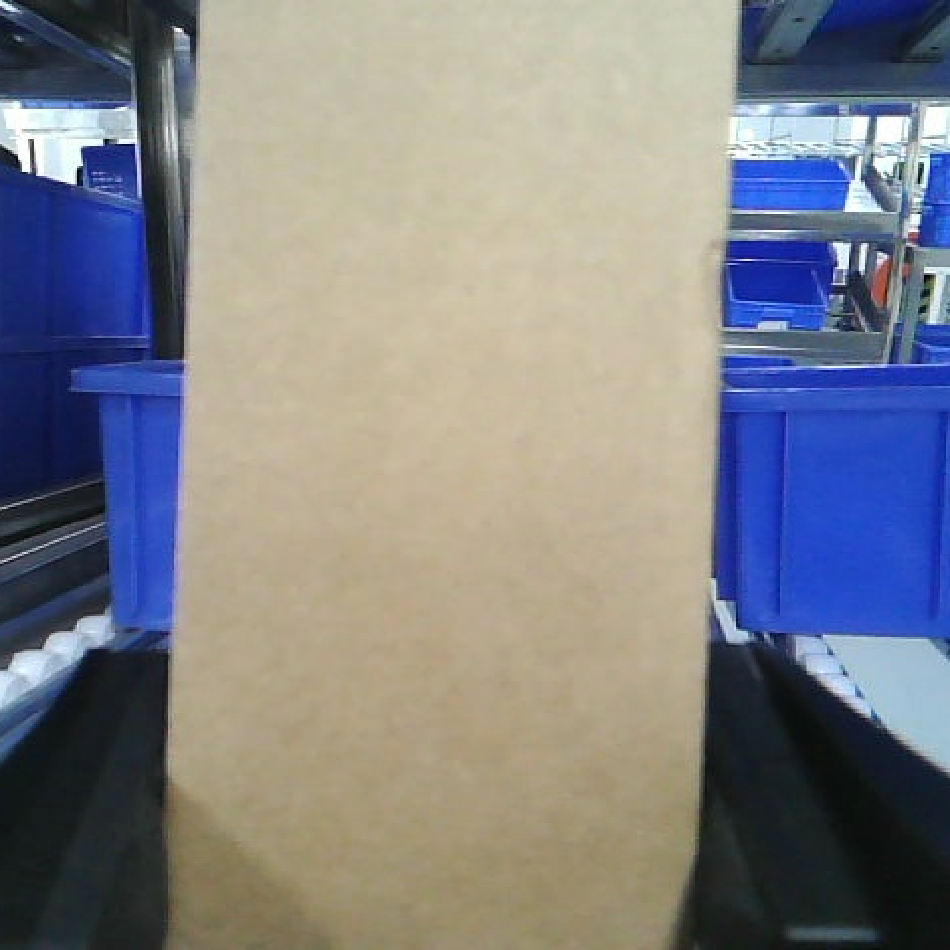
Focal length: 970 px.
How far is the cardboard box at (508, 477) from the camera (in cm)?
8.6
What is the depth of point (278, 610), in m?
0.087
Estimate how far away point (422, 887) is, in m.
0.087
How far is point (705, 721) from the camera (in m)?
0.092
